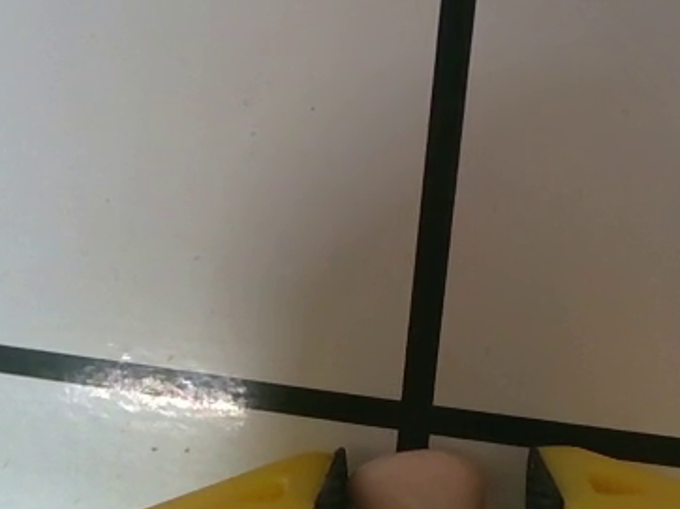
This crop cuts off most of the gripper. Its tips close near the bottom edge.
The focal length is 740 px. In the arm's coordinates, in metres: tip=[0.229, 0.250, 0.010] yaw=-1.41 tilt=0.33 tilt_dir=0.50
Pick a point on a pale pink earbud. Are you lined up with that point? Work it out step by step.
Pale pink earbud: at (417, 494)
Spot straight below the gripper: (436, 488)
Gap right in the image ≈ -0.002 m
Gap up in the image ≈ 0.000 m
Image right, in the arm's axes = (cos(yaw), sin(yaw)) = (cos(-1.41), sin(-1.41)) = (0.160, -0.987)
Image up, in the arm's axes = (-sin(yaw), cos(yaw)) = (0.987, 0.160)
Move = gap right · image right + gap up · image up = -0.002 · (0.160, -0.987) + 0.000 · (0.987, 0.160) = (0.000, 0.002) m
Target = tip + move = (0.229, 0.250) + (0.000, 0.002) = (0.229, 0.252) m
Length of the move = √(0.000² + 0.002²) = 0.002 m
Lined up (within 0.02 m)? 0.002 < 0.02, so yes
